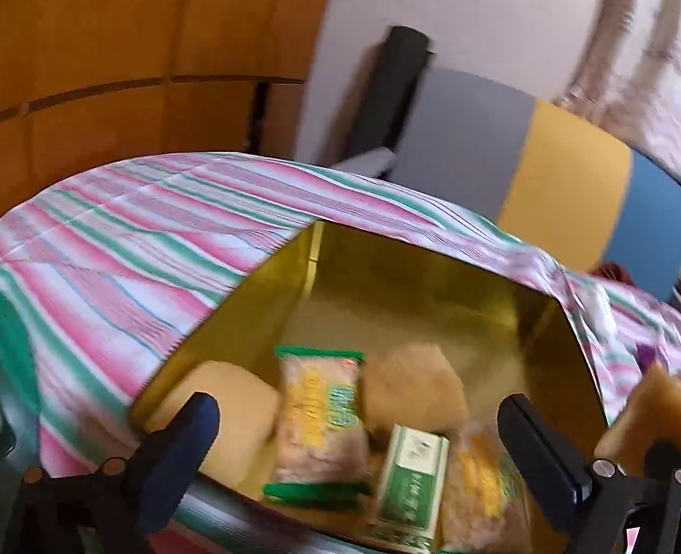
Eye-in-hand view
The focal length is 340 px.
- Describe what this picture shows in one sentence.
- A gripper reaches over an open gold container holding packaged snacks, bread-like pieces and a green-and-white carton, on a striped cloth in a room with wooden panels and a curtain.
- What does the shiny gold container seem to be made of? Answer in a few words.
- Shiny metal, like tin
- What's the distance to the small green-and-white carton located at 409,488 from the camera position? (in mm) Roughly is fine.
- 133 mm
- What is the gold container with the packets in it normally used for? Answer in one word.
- Storage
